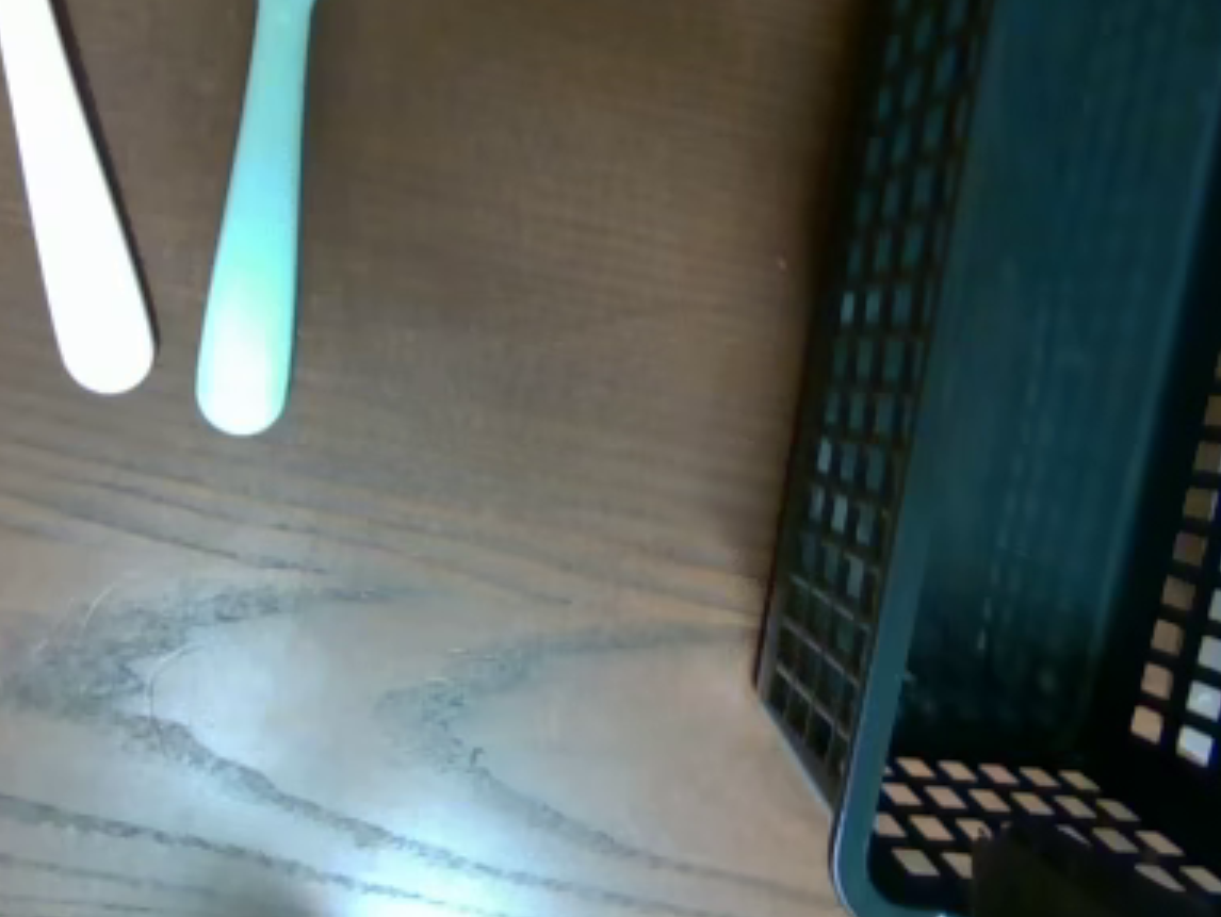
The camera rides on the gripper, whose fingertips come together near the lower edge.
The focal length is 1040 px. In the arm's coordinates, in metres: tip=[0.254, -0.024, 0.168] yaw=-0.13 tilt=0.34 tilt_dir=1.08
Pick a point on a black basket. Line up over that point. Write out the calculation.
Black basket: pixel (1142, 519)
Going straight down, the gripper lands at: (388, 543)
Gap right in the picture ≈ 0.210 m
Gap up in the picture ≈ 0.007 m
Picture right, in the arm's axes = (cos(yaw), sin(yaw)) = (cos(-0.13), sin(-0.13)) = (0.992, -0.130)
Picture up, in the arm's axes = (-sin(yaw), cos(yaw)) = (0.130, 0.992)
Move = gap right × picture right + gap up × picture up = 0.210 × (0.992, -0.130) + 0.007 × (0.130, 0.992) = (0.209, -0.020) m
Goal = tip + move = (0.254, -0.024) + (0.209, -0.020) = (0.463, -0.044) m
Distance to move = √(0.209² + (-0.020)²) = 0.210 m
Lined up already (within 0.02 m)? 0.210 ≥ 0.02, so no
